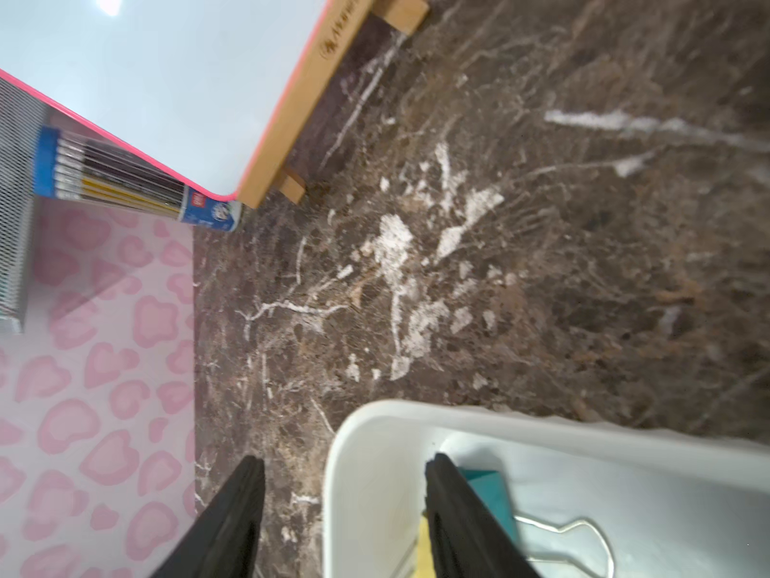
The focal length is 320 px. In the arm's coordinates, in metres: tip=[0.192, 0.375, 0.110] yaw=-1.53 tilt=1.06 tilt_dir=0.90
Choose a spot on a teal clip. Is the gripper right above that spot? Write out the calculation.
Teal clip: pixel (486, 483)
Where the gripper would land: (507, 426)
Error right in the image: about -0.004 m
Error up in the image: about -0.022 m
Image right, in the arm's axes = (cos(yaw), sin(yaw)) = (cos(-1.53), sin(-1.53)) = (0.041, -0.999)
Image up, in the arm's axes = (-sin(yaw), cos(yaw)) = (0.999, 0.041)
Move = error right * image right + error up * image up = -0.004 * (0.041, -0.999) + (-0.022) * (0.999, 0.041) = (-0.022, 0.003) m
Goal = tip + move = (0.192, 0.375) + (-0.022, 0.003) = (0.170, 0.378) m
Length of the move = sqrt((-0.022)^2 + 0.003^2) = 0.022 m
Lined up (within 0.02 m)? 0.022 >= 0.02, so no
